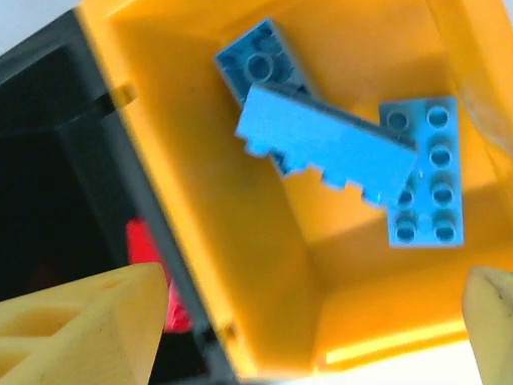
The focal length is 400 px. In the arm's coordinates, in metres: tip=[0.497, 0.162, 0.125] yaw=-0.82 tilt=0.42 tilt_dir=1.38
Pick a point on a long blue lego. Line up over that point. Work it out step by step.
Long blue lego: pixel (425, 178)
Going straight down, the gripper lands at: (369, 185)
Offset right in the image ~ 0.026 m
Offset up in the image ~ 0.009 m
Image right, in the arm's axes = (cos(yaw), sin(yaw)) = (cos(-0.82), sin(-0.82)) = (0.682, -0.731)
Image up, in the arm's axes = (-sin(yaw), cos(yaw)) = (0.731, 0.682)
Move = offset right * image right + offset up * image up = 0.026 * (0.682, -0.731) + 0.009 * (0.731, 0.682) = (0.024, -0.013) m
Goal = tip + move = (0.497, 0.162) + (0.024, -0.013) = (0.521, 0.149) m
Length of the move = sqrt(0.024**2 + (-0.013)**2) = 0.027 m
Lined up before the move (within 0.02 m)? 0.027 >= 0.02, so no
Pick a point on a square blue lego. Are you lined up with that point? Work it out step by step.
Square blue lego: pixel (254, 62)
Going straight down, the gripper lands at: (369, 185)
Offset right in the image ~ -0.050 m
Offset up in the image ~ 0.058 m
Image right, in the arm's axes = (cos(yaw), sin(yaw)) = (cos(-0.82), sin(-0.82)) = (0.682, -0.731)
Image up, in the arm's axes = (-sin(yaw), cos(yaw)) = (0.731, 0.682)
Move = offset right * image right + offset up * image up = -0.050 * (0.682, -0.731) + 0.058 * (0.731, 0.682) = (0.008, 0.076) m
Goal = tip + move = (0.497, 0.162) + (0.008, 0.076) = (0.505, 0.238) m
Length of the move = sqrt(0.008**2 + 0.076**2) = 0.076 m
Lined up (within 0.02 m)? 0.076 >= 0.02, so no
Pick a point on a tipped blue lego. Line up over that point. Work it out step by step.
Tipped blue lego: pixel (323, 148)
Going straight down, the gripper lands at: (369, 185)
Offset right in the image ~ -0.009 m
Offset up in the image ~ 0.025 m
Image right, in the arm's axes = (cos(yaw), sin(yaw)) = (cos(-0.82), sin(-0.82)) = (0.682, -0.731)
Image up, in the arm's axes = (-sin(yaw), cos(yaw)) = (0.731, 0.682)
Move = offset right * image right + offset up * image up = -0.009 * (0.682, -0.731) + 0.025 * (0.731, 0.682) = (0.012, 0.024) m
Goal = tip + move = (0.497, 0.162) + (0.012, 0.024) = (0.509, 0.186) m
Length of the move = sqrt(0.012**2 + 0.024**2) = 0.027 m
Lined up before the move (within 0.02 m)? 0.027 >= 0.02, so no
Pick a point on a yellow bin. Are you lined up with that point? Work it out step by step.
Yellow bin: pixel (187, 204)
Going straight down, the gripper lands at: (369, 185)
Offset right in the image ~ -0.051 m
Offset up in the image ~ 0.008 m (measured in the arm's xy plane; from this camera angle, the point appears below the landing spot)
Image right, in the arm's axes = (cos(yaw), sin(yaw)) = (cos(-0.82), sin(-0.82)) = (0.682, -0.731)
Image up, in the arm's axes = (-sin(yaw), cos(yaw)) = (0.731, 0.682)
Move = offset right * image right + offset up * image up = -0.051 * (0.682, -0.731) + 0.008 * (0.731, 0.682) = (-0.029, 0.043) m
Goal = tip + move = (0.497, 0.162) + (-0.029, 0.043) = (0.468, 0.205) m
Length of the move = sqrt((-0.029)**2 + 0.043**2) = 0.052 m
Lined up (within 0.02 m)? 0.052 >= 0.02, so no
